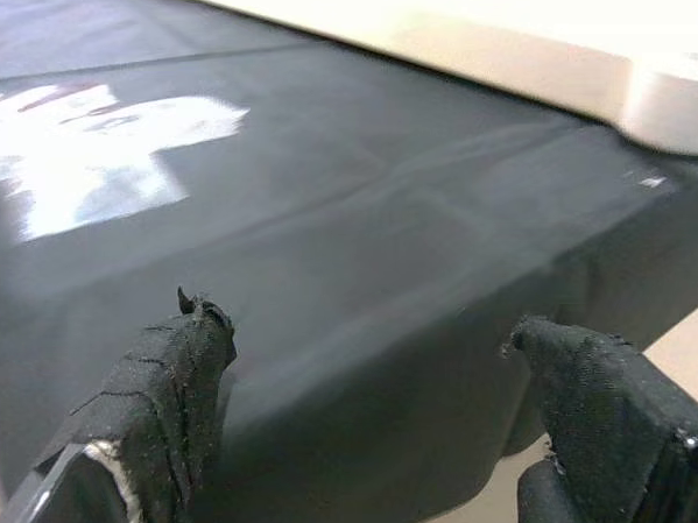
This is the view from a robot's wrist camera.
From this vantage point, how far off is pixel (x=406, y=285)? ~14.8 centimeters
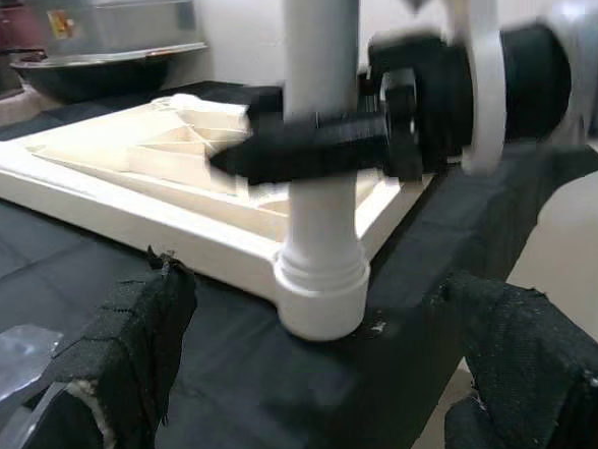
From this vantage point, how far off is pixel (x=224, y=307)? ~27.4 centimeters
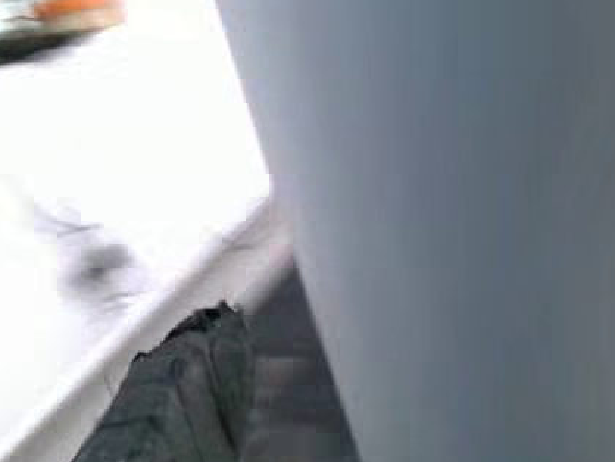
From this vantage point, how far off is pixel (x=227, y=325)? ~9.4 centimeters
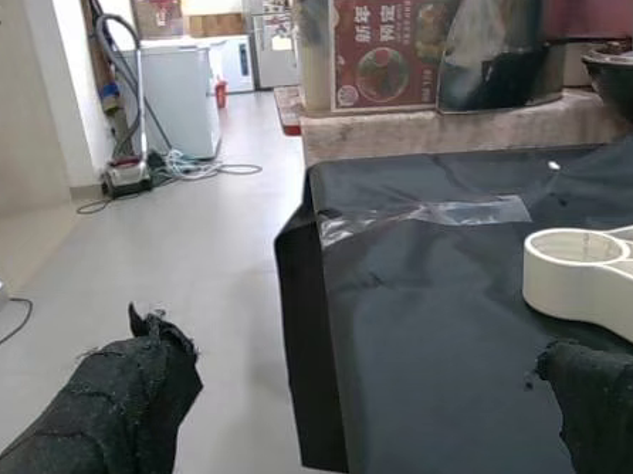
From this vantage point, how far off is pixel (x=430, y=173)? ~59.7 centimeters
